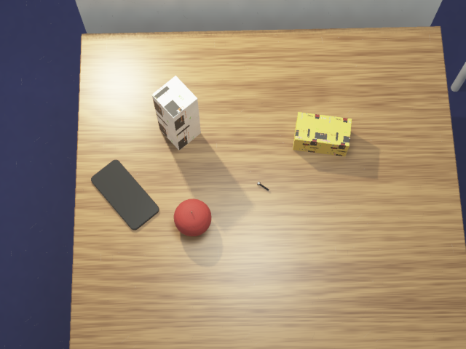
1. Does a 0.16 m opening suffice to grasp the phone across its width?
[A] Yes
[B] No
[A] Yes
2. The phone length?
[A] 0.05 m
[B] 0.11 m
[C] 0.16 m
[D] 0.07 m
[C] 0.16 m
